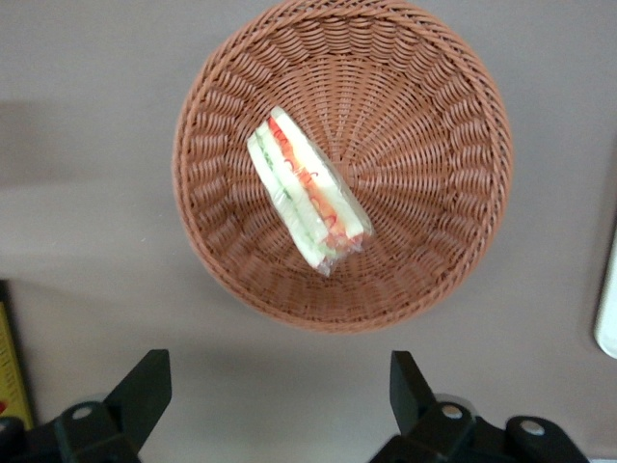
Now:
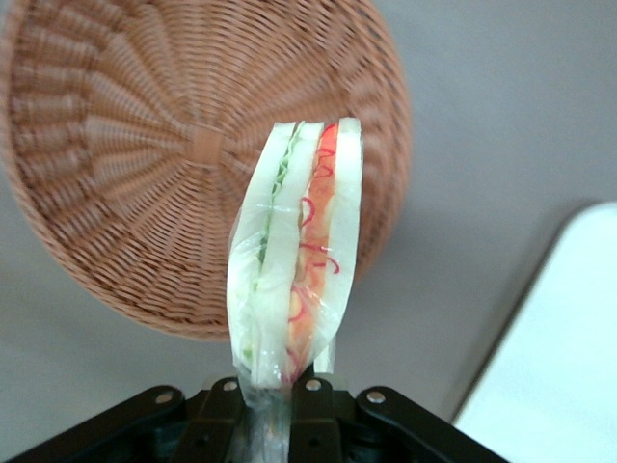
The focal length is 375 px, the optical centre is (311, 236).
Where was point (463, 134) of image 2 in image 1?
[529, 95]
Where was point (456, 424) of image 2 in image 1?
[598, 328]
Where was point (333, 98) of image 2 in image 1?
[422, 106]
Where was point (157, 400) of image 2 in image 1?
on the gripper
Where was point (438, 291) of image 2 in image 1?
[547, 225]
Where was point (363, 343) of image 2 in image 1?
[499, 289]
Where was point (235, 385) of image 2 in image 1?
on the gripper
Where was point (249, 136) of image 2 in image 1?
[364, 158]
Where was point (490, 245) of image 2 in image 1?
[578, 173]
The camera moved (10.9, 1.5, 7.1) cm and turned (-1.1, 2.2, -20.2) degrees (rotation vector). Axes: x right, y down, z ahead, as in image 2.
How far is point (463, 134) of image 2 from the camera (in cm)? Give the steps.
Same point in image 1: (529, 95)
Lens distortion: small
Without the rotation = (529, 95) rotated by (1.1, -2.2, 20.2) degrees = (547, 171)
Disparity in x = 547 - 463 = 84 px
Pixels from centre = 547 - 311 = 236 px
Depth = (focal length * move right - pixels from centre * move ahead) / disparity = (375 * 10.9 - 236 * 7.1) / 84 = (4087.5 - 1675.6) / 84 = 2411.9 / 84 = 28.7 cm
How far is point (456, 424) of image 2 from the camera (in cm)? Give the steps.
Same point in image 1: (598, 328)
Lens distortion: small
Without the rotation = (598, 328) rotated by (1.1, -2.2, 20.2) degrees = (528, 406)
Disparity in x = 528 - 456 = 72 px
Pixels from centre = 528 - 311 = 217 px
Depth = (focal length * move right - pixels from centre * move ahead) / disparity = (375 * 10.9 - 217 * 7.1) / 72 = (4087.5 - 1540.7) / 72 = 2546.8 / 72 = 35.4 cm
